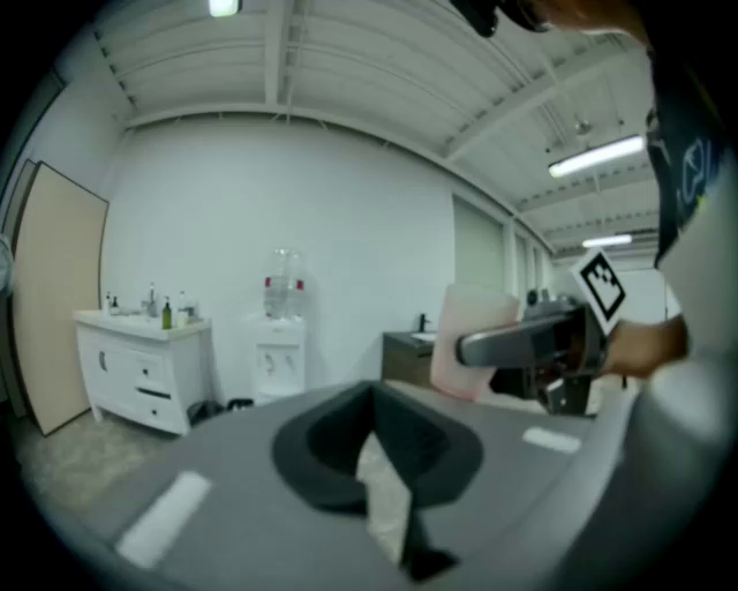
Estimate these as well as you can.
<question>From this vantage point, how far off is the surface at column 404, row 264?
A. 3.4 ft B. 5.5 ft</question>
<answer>B</answer>
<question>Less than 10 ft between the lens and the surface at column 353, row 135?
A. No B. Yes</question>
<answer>B</answer>
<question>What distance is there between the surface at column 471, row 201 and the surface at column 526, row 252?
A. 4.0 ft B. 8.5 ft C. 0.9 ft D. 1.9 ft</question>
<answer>B</answer>
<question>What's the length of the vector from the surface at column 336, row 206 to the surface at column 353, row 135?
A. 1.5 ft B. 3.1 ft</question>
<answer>B</answer>
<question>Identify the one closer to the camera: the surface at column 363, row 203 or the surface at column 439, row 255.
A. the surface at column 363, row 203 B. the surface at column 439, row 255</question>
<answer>A</answer>
